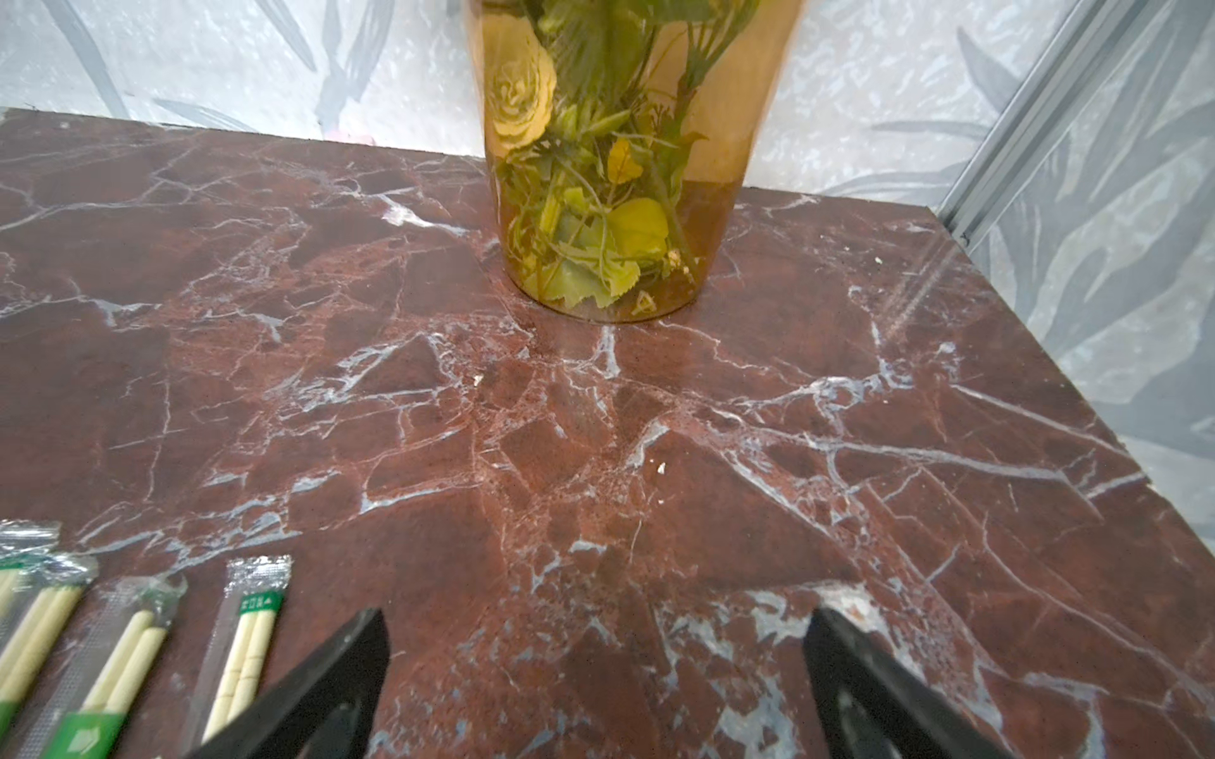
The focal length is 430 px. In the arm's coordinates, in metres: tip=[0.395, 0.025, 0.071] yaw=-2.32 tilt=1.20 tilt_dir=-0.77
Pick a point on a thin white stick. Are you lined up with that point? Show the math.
Thin white stick: at (141, 660)
Spot straight below the gripper: (585, 684)
Gap right in the image ~ -0.144 m
Gap up in the image ~ 0.002 m
Image right, in the arm's axes = (cos(yaw), sin(yaw)) = (cos(-2.32), sin(-2.32)) = (-0.681, -0.732)
Image up, in the arm's axes = (-sin(yaw), cos(yaw)) = (0.732, -0.681)
Move = gap right * image right + gap up * image up = -0.144 * (-0.681, -0.732) + 0.002 * (0.732, -0.681) = (0.100, 0.104) m
Goal = tip + move = (0.395, 0.025) + (0.100, 0.104) = (0.495, 0.129) m
Distance to move = sqrt(0.100**2 + 0.104**2) = 0.144 m
Lined up (within 0.02 m)? 0.144 >= 0.02, so no
